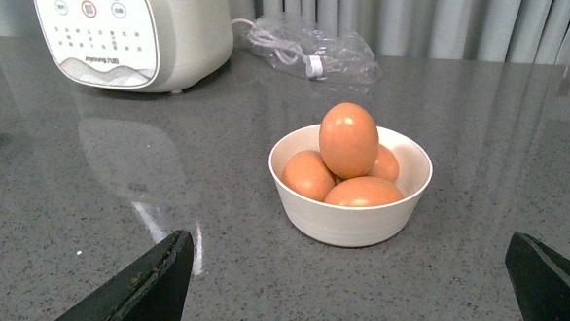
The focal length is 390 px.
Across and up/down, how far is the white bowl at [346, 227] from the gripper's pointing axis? Right 14 millimetres and down 96 millimetres.
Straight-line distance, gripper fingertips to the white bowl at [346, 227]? 154 millimetres.
